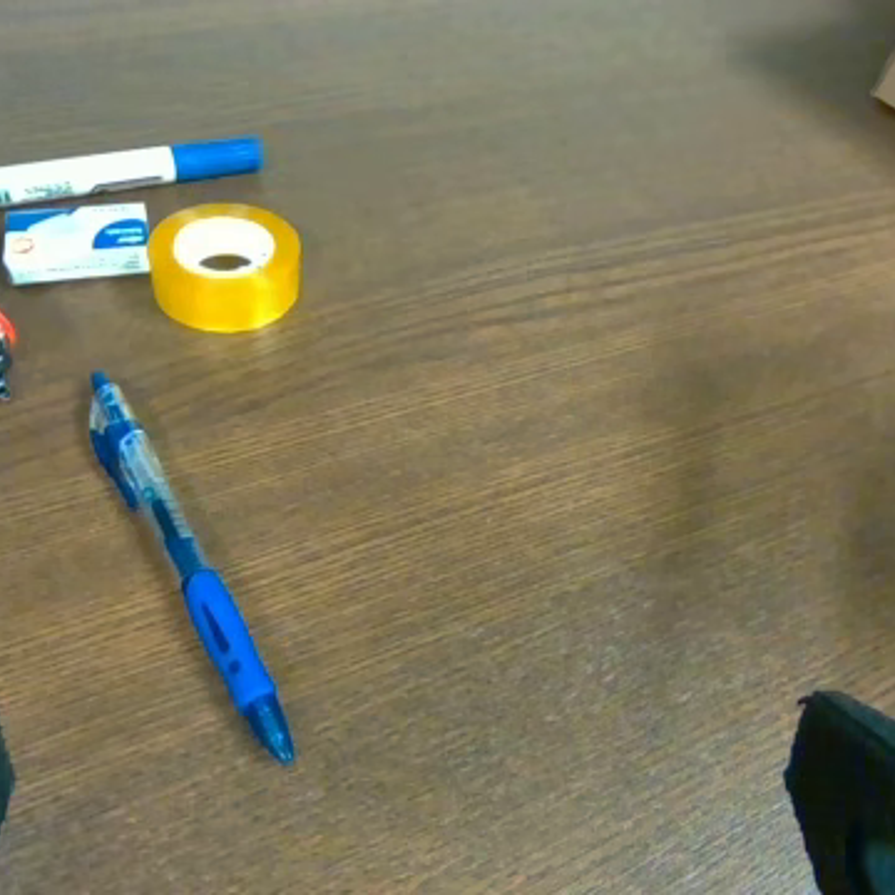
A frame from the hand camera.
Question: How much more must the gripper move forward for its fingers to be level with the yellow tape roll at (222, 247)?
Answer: approx. 23.9 centimetres

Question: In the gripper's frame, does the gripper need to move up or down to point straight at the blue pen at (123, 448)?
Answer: down

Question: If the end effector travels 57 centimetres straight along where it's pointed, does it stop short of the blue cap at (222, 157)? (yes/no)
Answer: no

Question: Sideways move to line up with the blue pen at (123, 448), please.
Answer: left 8.8 centimetres

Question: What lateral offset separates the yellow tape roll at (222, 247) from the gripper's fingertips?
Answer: left 7.1 centimetres

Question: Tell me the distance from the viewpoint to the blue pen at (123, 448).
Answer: approx. 25.0 centimetres

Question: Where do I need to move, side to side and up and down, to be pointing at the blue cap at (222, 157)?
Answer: left 8.1 centimetres and up 3.2 centimetres

